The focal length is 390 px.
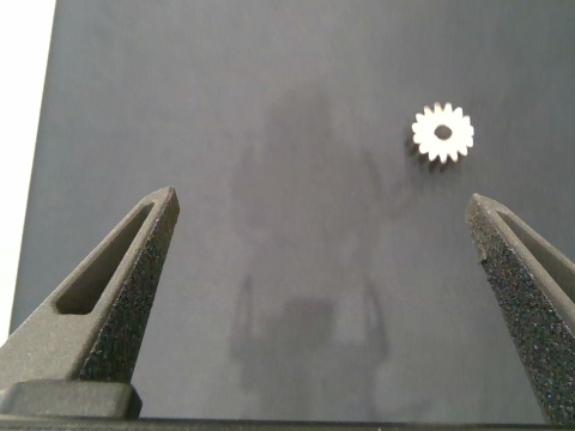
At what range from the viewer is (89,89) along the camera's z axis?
1.244ft

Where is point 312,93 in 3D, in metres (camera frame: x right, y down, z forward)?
(0.023, -0.115, 0.369)

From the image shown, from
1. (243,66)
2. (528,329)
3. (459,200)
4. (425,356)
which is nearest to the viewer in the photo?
(528,329)

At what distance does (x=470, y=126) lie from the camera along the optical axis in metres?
0.35

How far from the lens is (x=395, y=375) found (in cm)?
31.6

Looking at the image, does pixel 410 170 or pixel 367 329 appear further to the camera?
pixel 410 170

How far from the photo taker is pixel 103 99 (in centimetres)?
37.6

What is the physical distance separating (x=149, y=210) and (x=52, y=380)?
54 mm

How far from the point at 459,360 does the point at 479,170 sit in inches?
6.51

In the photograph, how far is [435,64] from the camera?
1.210ft

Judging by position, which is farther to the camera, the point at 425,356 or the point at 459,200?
the point at 459,200

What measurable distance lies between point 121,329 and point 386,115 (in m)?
0.33

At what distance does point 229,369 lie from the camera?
1.060 feet

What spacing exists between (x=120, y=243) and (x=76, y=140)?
32.3 centimetres

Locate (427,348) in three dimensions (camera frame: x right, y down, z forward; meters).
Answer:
(0.115, 0.110, 0.319)

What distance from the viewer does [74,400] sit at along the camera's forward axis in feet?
0.20

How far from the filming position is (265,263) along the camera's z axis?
339 mm

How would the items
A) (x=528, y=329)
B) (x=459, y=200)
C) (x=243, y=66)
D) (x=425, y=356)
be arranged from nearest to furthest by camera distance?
(x=528, y=329) → (x=425, y=356) → (x=459, y=200) → (x=243, y=66)

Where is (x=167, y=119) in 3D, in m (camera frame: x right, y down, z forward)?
(-0.114, -0.092, 0.369)

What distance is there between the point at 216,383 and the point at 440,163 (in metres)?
0.27

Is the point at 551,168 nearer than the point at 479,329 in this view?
No

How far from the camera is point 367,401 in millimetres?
313

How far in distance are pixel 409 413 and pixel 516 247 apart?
0.26 metres
